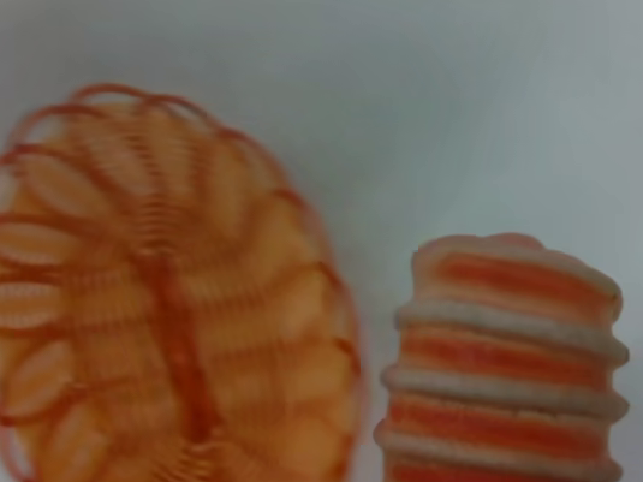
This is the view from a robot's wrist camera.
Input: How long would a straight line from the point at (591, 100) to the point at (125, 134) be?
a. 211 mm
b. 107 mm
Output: a
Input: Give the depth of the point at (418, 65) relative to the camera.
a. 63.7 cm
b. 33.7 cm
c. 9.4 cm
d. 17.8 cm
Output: b
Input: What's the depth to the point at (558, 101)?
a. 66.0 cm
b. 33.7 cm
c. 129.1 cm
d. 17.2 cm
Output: b
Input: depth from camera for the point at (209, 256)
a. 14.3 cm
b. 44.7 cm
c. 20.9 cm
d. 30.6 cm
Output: d
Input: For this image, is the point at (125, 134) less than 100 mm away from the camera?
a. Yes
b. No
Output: b
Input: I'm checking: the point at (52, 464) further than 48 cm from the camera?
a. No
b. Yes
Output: a
